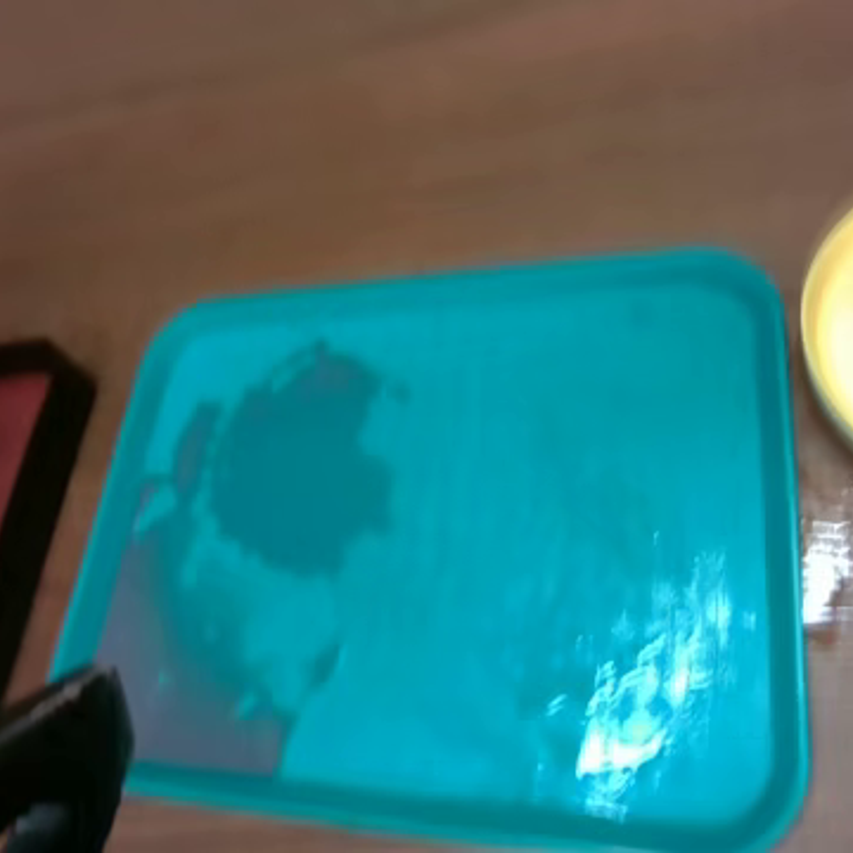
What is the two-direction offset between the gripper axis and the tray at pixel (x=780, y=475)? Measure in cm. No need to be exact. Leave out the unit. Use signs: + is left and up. -14, -11
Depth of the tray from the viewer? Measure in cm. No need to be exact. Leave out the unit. 37
